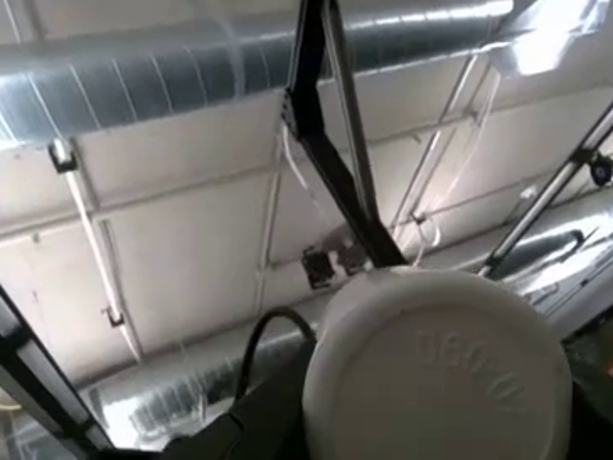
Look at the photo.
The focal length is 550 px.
What depth does the camera see the spot at (506, 68) at? around 9.0 feet
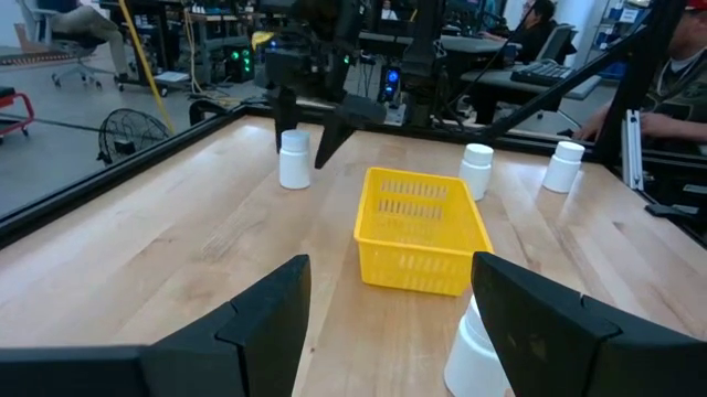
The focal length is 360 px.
What depth does the camera see the spot at (412, 203) at? around 1.4 feet
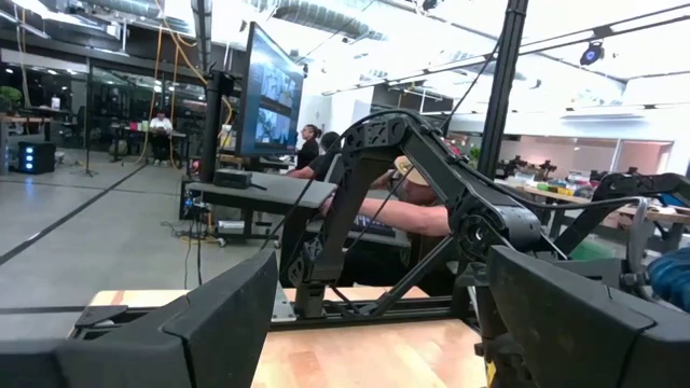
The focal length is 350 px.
What depth does the camera see the spot at (254, 239) at? around 12.4 feet
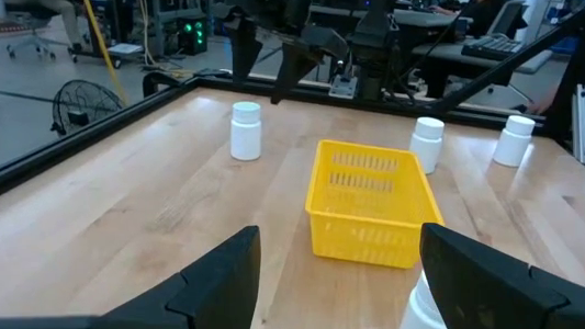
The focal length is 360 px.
What depth does the camera see the spot at (356, 315) at? around 0.9 feet
